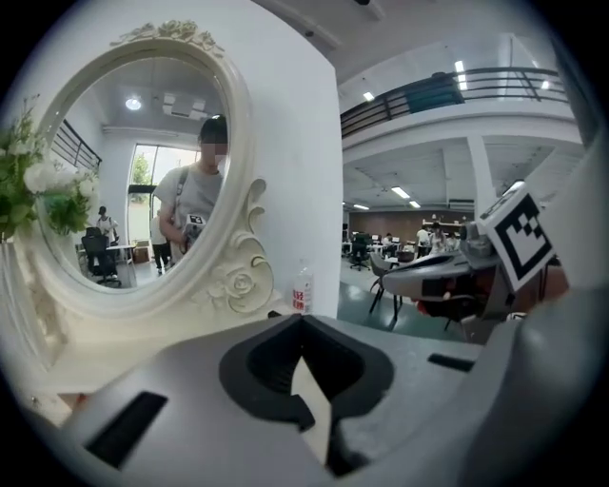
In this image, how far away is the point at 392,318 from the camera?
156.1 cm

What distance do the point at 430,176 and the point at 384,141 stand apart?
6.326 feet

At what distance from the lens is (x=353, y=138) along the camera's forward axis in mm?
2270

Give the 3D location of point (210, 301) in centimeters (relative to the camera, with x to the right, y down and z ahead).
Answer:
(-18.9, 11.8, 25.3)

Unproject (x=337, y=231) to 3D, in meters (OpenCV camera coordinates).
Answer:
(0.138, -0.049, 0.566)

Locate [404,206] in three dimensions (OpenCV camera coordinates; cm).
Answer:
(376.9, -137.1, 458.0)

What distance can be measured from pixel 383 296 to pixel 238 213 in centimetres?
262.0

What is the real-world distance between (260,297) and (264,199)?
0.816 feet

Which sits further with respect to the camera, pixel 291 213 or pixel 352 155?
pixel 352 155

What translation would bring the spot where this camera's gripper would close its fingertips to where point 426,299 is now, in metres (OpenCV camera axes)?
(0.116, 0.002, 0.003)

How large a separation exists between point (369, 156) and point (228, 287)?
2942 mm

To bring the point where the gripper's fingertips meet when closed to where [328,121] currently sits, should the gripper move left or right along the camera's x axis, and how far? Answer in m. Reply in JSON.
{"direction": "right", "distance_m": 0.101}

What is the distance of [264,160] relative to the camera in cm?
34.7

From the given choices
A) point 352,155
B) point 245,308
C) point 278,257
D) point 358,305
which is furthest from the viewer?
point 352,155

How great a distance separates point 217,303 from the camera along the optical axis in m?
0.262

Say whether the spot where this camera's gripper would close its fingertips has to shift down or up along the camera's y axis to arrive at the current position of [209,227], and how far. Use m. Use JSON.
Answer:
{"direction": "up", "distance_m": 0.083}

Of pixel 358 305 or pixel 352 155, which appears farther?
pixel 352 155

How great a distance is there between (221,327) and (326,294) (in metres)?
0.401

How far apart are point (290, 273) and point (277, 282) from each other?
0.052 meters

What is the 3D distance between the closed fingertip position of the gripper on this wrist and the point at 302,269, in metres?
0.299

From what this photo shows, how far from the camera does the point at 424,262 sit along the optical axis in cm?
16.2

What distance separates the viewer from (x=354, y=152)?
2.429m

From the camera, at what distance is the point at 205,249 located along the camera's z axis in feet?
0.759

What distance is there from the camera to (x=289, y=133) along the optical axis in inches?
15.16

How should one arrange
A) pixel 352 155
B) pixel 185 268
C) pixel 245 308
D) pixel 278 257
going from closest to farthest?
pixel 185 268 → pixel 245 308 → pixel 278 257 → pixel 352 155

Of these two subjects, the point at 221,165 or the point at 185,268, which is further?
the point at 221,165

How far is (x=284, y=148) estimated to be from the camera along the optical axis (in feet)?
1.253
